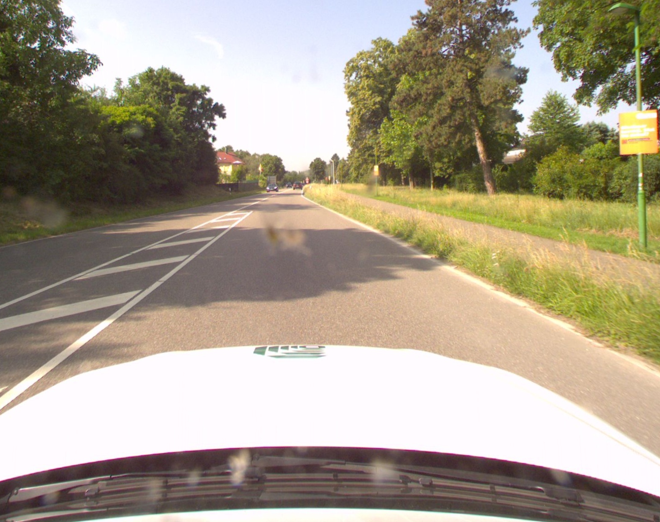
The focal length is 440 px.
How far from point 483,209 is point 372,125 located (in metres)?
37.1

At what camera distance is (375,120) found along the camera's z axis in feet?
173

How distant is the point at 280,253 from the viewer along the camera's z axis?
9329mm

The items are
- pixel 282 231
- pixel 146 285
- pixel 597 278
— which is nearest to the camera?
pixel 597 278

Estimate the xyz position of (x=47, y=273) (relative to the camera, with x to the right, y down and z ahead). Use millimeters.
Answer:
(-5119, 233, 7635)

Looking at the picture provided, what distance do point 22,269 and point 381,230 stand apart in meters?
9.44

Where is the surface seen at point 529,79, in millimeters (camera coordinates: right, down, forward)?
(13460, -12195, 29824)

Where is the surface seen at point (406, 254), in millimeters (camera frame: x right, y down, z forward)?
(1511, -164, 9377)

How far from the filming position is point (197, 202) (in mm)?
34816

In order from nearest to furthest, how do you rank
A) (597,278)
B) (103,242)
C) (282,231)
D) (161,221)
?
(597,278) → (103,242) → (282,231) → (161,221)

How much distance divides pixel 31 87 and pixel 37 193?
18.8ft

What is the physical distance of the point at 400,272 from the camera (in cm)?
772

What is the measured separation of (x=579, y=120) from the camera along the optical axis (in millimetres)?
38922

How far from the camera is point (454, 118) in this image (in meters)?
26.8

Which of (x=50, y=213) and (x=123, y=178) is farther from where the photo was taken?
(x=123, y=178)

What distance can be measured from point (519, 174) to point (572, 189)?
1131 cm

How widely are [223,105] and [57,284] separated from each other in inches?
1685

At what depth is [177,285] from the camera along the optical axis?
6573 mm

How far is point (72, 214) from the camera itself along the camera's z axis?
2017cm

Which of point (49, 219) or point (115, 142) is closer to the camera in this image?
point (49, 219)

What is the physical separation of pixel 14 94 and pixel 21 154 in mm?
2897

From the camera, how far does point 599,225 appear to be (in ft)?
40.7

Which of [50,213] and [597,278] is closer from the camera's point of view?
[597,278]
